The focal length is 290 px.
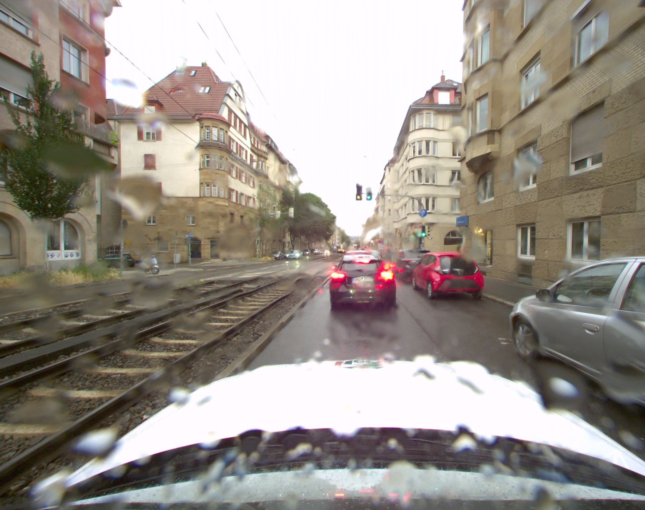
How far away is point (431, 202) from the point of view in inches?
1271

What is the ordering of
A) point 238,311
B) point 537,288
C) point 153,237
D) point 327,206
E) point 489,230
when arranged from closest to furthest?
point 537,288 < point 238,311 < point 489,230 < point 153,237 < point 327,206

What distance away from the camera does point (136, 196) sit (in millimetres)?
36797

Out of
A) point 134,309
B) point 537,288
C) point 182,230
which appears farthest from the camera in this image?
point 182,230

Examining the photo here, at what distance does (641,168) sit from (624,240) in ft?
5.71

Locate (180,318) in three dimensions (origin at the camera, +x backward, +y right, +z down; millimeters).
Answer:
(-6963, -3109, 1400)

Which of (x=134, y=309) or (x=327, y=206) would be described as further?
(x=327, y=206)

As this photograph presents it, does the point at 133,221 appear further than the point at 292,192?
No

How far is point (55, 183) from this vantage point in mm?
13240

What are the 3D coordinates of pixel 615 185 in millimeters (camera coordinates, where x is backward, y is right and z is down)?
(-6806, 7652, -1796)

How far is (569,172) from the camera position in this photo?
858 cm

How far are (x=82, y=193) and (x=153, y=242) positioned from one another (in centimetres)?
2408

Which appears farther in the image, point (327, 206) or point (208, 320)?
point (327, 206)

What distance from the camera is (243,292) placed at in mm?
10481

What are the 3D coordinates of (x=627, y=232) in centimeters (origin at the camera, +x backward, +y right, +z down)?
(-646, 759, -54)

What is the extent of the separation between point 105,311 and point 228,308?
10.1 ft

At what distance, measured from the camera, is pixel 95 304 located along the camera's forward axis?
912cm

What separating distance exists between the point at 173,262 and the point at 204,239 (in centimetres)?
442

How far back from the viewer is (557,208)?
9.00 meters

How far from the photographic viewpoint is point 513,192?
1176cm

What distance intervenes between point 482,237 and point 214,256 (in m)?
30.8

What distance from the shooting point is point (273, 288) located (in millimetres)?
12903

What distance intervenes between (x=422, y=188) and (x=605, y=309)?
32215 millimetres
